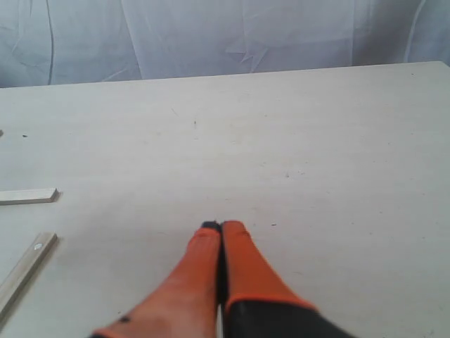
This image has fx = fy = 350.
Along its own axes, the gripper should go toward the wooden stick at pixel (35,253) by 7.2 in left and 5.5 in down.
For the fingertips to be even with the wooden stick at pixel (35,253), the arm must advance 7.4 in.
